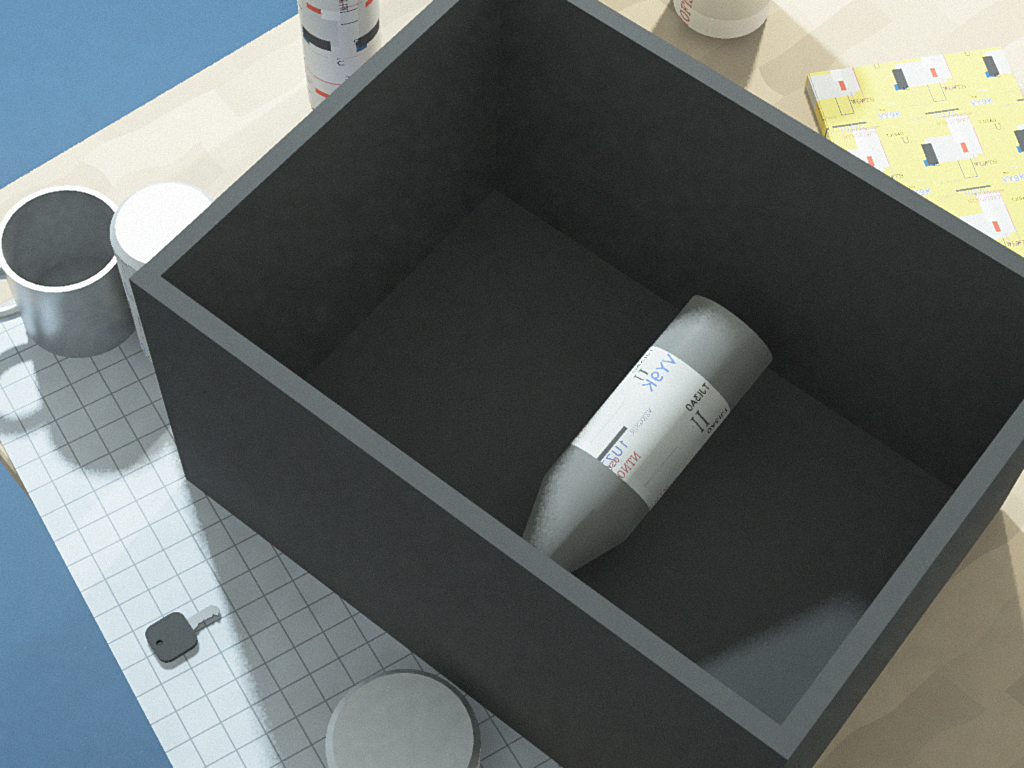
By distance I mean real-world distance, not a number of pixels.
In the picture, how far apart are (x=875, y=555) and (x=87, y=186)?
57.1 centimetres

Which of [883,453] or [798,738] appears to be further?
[883,453]

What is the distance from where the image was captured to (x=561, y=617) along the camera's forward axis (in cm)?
84.4

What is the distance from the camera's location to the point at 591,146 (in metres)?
1.09

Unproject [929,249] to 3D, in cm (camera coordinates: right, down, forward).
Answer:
(22.2, -7.1, 95.3)

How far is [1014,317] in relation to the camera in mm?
946

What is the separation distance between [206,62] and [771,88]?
102.1 cm

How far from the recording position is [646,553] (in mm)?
1074

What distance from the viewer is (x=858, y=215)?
971 millimetres

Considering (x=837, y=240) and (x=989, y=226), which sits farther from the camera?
(x=989, y=226)

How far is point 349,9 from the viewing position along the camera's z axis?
113.8 centimetres

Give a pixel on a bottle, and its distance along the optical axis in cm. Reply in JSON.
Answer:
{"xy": [645, 434], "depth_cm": 102.0}

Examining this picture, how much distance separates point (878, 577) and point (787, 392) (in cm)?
13.4

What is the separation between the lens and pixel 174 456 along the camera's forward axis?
1.10 m

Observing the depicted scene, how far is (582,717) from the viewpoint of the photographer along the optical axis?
926mm

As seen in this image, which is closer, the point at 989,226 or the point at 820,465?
the point at 820,465

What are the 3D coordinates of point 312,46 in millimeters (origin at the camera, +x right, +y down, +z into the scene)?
(-131, -221, 1175)

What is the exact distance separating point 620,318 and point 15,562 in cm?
87.0
